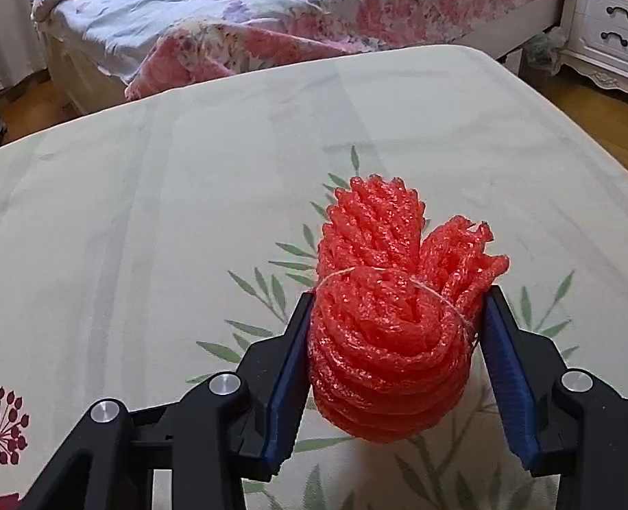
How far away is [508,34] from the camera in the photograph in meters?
1.118

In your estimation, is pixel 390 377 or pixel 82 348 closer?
pixel 390 377

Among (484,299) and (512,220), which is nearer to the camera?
(484,299)

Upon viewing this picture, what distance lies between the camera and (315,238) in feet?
0.699

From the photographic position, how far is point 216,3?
22.19 inches

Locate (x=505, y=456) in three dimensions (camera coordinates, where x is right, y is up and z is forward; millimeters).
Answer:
(65, -76, 129)

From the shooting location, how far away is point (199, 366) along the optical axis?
0.172 m

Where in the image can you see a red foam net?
(394, 314)

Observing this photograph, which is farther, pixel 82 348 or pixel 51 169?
pixel 51 169

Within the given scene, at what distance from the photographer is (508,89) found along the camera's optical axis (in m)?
0.290

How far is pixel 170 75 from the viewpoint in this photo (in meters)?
0.455

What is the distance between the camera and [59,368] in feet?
0.574

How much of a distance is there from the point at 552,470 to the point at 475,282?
0.180 feet

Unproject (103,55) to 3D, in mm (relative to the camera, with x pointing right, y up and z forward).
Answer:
(-418, 349, 661)

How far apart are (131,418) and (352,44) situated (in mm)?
706

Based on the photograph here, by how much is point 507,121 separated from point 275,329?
0.212 metres

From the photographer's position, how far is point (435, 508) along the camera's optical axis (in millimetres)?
122

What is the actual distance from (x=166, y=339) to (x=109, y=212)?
0.109 meters
